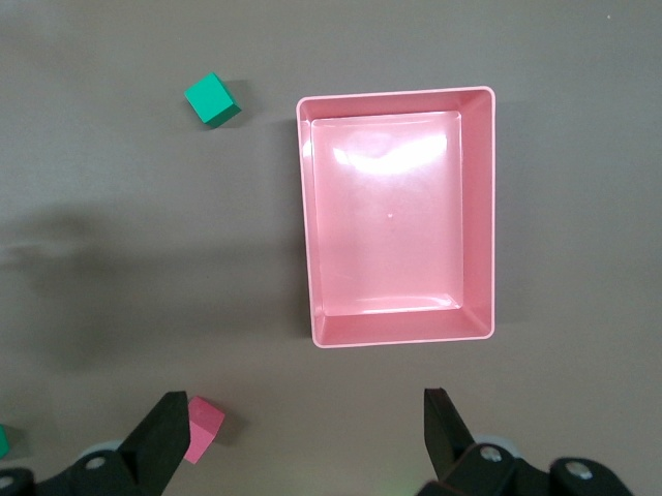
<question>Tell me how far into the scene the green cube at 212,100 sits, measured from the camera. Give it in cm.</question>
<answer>52.7</answer>
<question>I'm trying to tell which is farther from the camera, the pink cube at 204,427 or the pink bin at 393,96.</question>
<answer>pink cube</answer>
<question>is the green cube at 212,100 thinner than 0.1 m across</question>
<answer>yes</answer>
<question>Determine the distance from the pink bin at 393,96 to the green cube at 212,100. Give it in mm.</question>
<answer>237</answer>
